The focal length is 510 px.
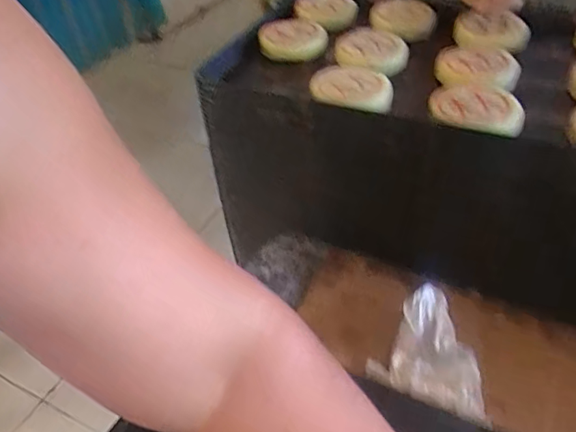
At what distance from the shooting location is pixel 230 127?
720 millimetres

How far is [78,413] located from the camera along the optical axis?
4.252 feet

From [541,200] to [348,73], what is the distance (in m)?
0.29

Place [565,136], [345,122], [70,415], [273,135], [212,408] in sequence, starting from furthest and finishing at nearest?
[70,415] → [273,135] → [345,122] → [565,136] → [212,408]

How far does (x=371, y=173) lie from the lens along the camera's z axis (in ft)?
2.13

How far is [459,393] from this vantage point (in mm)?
518

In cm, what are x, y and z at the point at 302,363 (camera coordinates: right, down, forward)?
(0.9, 9.6, 33.2)

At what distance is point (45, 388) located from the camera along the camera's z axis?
1.37 meters

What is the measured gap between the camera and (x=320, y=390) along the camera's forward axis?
13.40 inches

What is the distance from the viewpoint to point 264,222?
781 mm

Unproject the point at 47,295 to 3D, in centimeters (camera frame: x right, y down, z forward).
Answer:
(-11.5, 3.8, 24.3)

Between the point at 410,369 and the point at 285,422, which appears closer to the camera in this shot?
the point at 285,422

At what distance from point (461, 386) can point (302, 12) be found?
1.969ft

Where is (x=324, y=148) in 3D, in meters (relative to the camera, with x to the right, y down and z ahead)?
(0.047, -0.086, 0.651)

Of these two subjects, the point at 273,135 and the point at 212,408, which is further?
the point at 273,135

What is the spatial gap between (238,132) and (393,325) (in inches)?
13.20

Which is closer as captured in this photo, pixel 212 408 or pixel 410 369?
pixel 212 408

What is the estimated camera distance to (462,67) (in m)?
0.68

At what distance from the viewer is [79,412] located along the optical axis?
1.30 metres

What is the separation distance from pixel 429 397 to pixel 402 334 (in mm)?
73

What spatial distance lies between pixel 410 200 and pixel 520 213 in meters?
0.13

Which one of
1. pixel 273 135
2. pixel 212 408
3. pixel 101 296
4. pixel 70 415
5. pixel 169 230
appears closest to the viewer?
pixel 101 296

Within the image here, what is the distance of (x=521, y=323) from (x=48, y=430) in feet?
3.80
